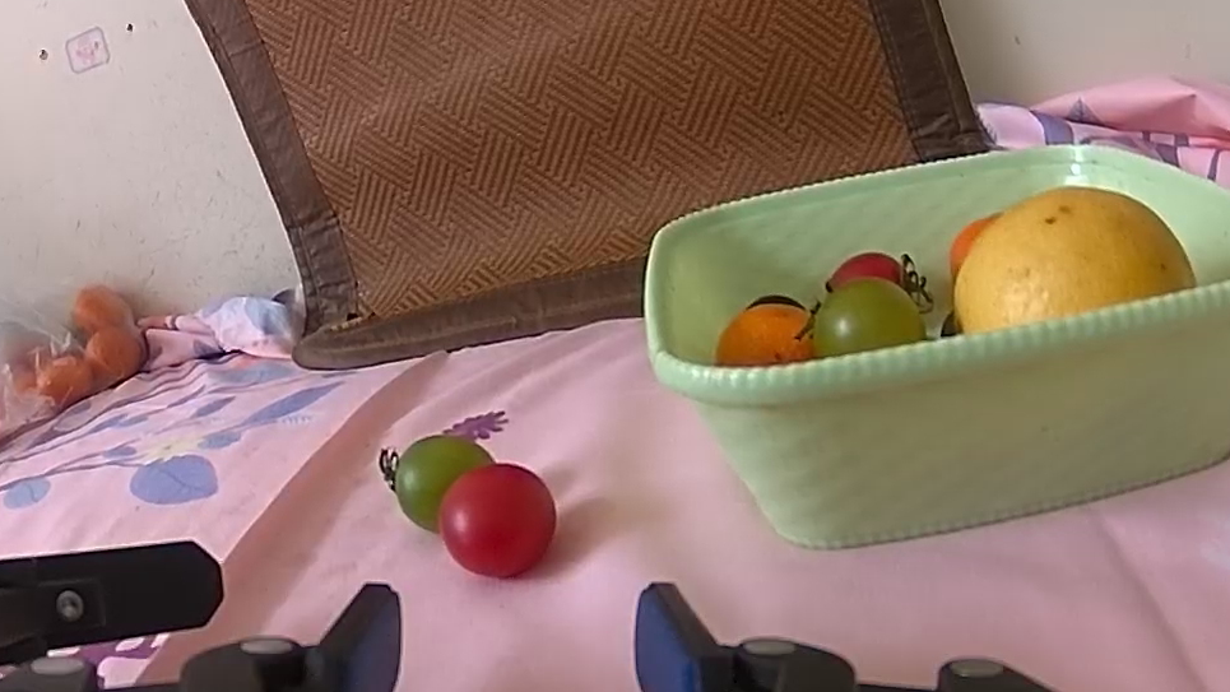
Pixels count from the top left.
From the image, the width of the red tomato at column 495, row 520 is estimated at 3 cm.
The distance separating the big yellow fruit at column 1076, row 250 and the green tomato at column 869, row 314 is roughly 5 cm.
The range from the camera to the big yellow fruit at column 1076, row 250 is 18 cm.
Measured from the camera, the red tomato at column 495, row 520 is 24 cm away.
